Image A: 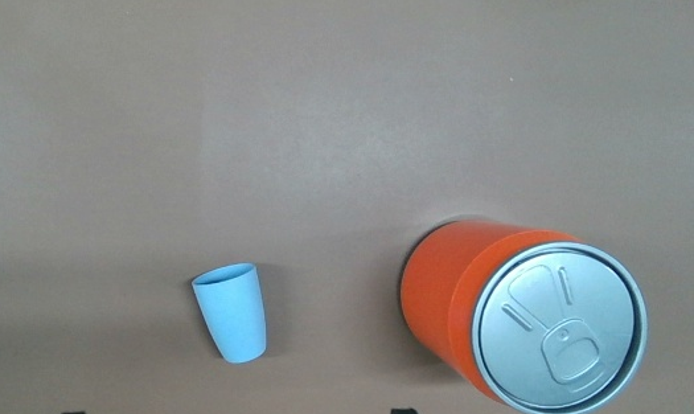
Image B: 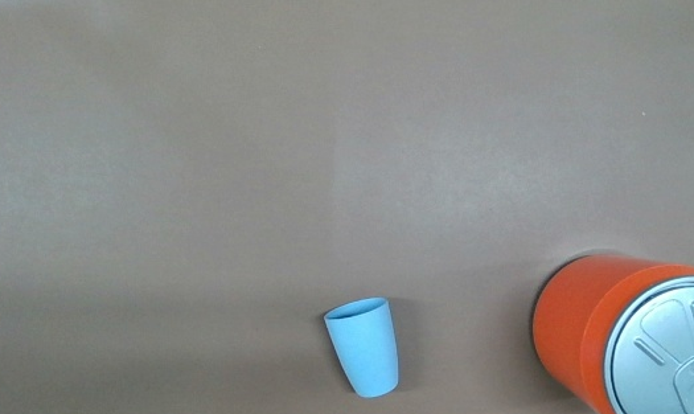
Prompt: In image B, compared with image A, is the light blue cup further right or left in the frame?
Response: Right

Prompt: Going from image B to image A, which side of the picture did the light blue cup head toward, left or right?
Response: Left

